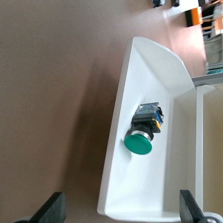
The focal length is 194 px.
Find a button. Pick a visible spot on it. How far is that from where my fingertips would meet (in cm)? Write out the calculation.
Where the fingertips would meet: at (123, 194), depth ≈ 16.4 cm
Button: at (143, 128), depth ≈ 26.4 cm
Ahead = object depth − fingertip depth = 26.4 − 16.4 = 10.0 cm
Right of the fingertips ≈ 2.1 cm
Down from the fingertips ≈ -5.3 cm
Total distance = √(ahead² + right² + down²) = √(10.0² + 2.1² + (-5.3)²) = 11.5 cm
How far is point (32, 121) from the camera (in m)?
0.237
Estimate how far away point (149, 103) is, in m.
0.303
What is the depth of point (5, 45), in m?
0.215
